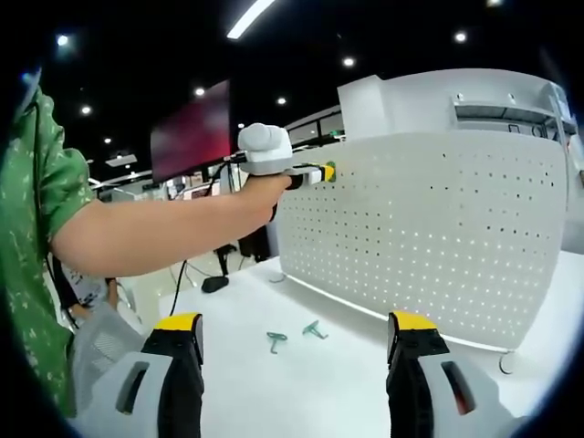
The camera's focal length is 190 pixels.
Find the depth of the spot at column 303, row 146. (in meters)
About 4.331m.
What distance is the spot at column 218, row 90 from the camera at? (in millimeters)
About 590mm.
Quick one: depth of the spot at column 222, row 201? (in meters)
About 0.228m.
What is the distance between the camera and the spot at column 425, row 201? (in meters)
About 0.254m.
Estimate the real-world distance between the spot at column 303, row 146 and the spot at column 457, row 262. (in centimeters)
About 454.9cm.
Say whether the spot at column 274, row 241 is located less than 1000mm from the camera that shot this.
Nope.
